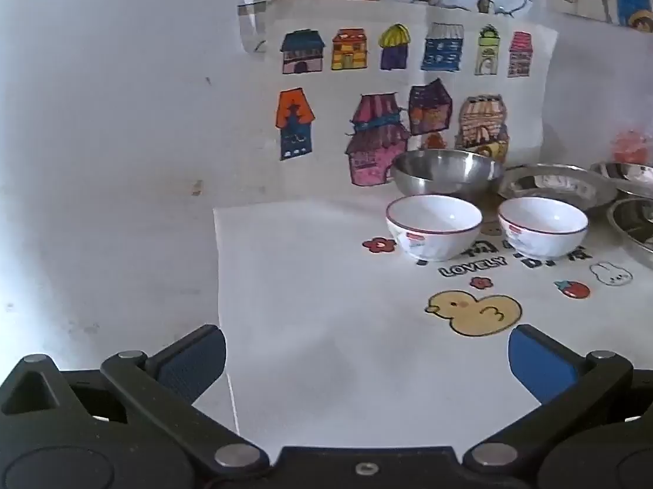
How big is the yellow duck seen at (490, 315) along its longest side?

around 7.2 cm

